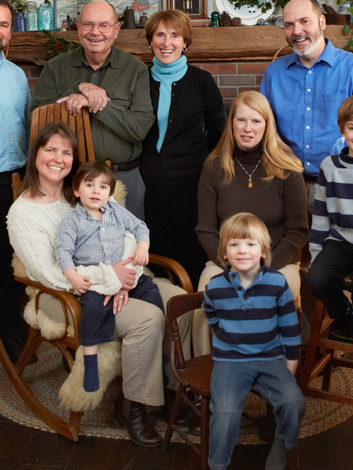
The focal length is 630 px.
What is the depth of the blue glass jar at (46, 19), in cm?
412.9
